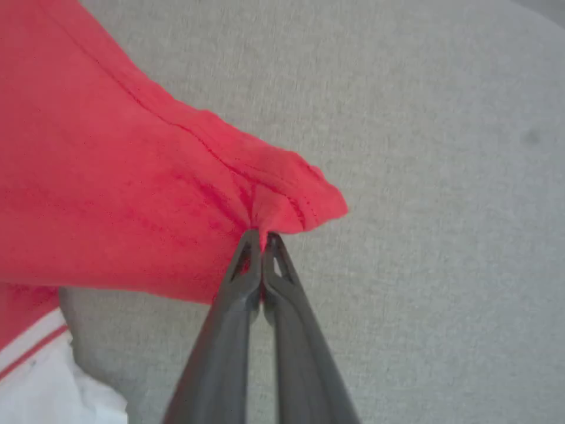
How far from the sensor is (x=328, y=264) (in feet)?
0.611

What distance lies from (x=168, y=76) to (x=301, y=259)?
0.144 m

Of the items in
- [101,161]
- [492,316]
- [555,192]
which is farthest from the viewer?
[555,192]

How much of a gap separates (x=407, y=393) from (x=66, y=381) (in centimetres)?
20.0

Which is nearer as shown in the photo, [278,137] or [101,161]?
[101,161]

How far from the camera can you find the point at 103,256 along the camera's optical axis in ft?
0.470

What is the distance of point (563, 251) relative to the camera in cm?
23.7

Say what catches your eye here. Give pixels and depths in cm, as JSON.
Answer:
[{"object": "garment", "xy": [49, 148], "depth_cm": 14.3}]

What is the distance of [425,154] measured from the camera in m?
0.216

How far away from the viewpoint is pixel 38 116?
144 mm

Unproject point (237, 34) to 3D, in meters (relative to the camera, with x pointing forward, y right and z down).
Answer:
(0.196, -0.031, -0.123)

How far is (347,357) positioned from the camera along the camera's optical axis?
18.5 centimetres

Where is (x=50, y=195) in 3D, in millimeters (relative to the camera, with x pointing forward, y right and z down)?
(141, -123, -9)

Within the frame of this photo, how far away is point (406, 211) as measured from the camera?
0.672 feet

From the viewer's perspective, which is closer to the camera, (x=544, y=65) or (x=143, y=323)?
(x=143, y=323)

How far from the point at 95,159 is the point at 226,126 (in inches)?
2.99

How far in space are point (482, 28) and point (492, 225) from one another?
0.564ft

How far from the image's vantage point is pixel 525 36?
0.273 metres
